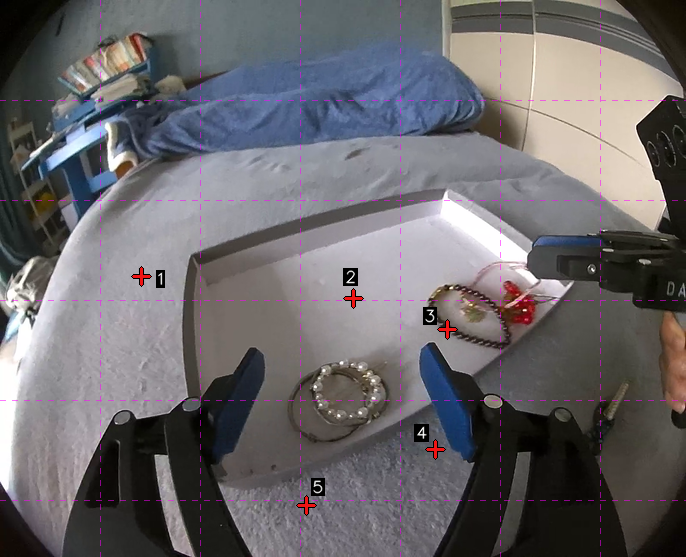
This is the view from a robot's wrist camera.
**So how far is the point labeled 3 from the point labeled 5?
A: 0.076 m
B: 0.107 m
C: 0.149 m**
C: 0.149 m

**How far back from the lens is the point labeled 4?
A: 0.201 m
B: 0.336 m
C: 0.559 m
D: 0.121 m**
D: 0.121 m

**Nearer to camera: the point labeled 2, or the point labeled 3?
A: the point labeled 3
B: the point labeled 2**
A: the point labeled 3

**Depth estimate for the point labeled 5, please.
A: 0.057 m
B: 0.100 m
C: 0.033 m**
B: 0.100 m

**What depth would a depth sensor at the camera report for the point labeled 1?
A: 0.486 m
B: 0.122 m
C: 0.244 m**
C: 0.244 m

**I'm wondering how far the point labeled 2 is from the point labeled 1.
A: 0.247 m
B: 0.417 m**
A: 0.247 m

